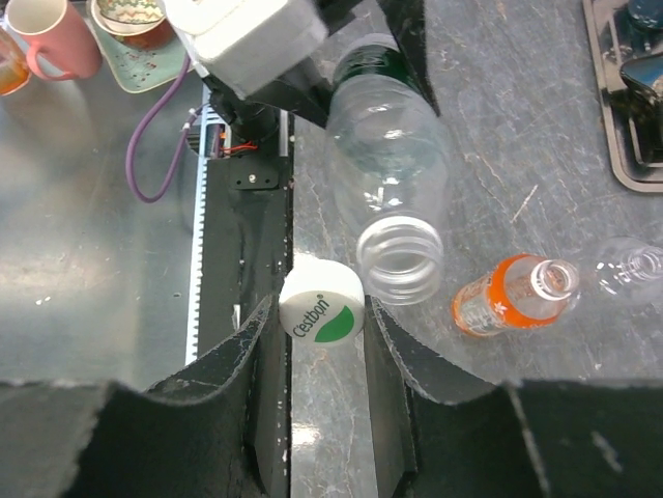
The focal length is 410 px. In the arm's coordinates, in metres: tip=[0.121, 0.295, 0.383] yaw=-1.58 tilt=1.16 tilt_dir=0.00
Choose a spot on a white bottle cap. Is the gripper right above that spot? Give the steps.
White bottle cap: pixel (321, 302)
Where the gripper would land: (324, 306)
Offset right in the image ≈ 0.000 m
Offset up in the image ≈ -0.002 m
Image right, in the arm's axes = (cos(yaw), sin(yaw)) = (cos(-1.58), sin(-1.58)) = (-0.009, -1.000)
Image up, in the arm's axes = (-sin(yaw), cos(yaw)) = (1.000, -0.009)
Move = offset right · image right + offset up · image up = 0.000 · (-0.009, -1.000) + (-0.002) · (1.000, -0.009) = (-0.002, 0.000) m
New position = tip + move = (0.121, 0.295) + (-0.002, 0.000) = (0.119, 0.295) m
Distance to move = √((-0.002)² + 0.000²) = 0.002 m
Lined up (within 0.02 m)? 0.002 < 0.02, so yes
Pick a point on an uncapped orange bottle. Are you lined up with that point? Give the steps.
Uncapped orange bottle: pixel (508, 297)
Where the gripper would land: (324, 306)
Offset right in the image ≈ 0.144 m
Offset up in the image ≈ 0.034 m
Image right, in the arm's axes = (cos(yaw), sin(yaw)) = (cos(-1.58), sin(-1.58)) = (-0.009, -1.000)
Image up, in the arm's axes = (-sin(yaw), cos(yaw)) = (1.000, -0.009)
Move = offset right · image right + offset up · image up = 0.144 · (-0.009, -1.000) + 0.034 · (1.000, -0.009) = (0.033, -0.144) m
New position = tip + move = (0.121, 0.295) + (0.033, -0.144) = (0.154, 0.151) m
Distance to move = √(0.033² + (-0.144)²) = 0.148 m
Lined up (within 0.02 m)? 0.148 ≥ 0.02, so no
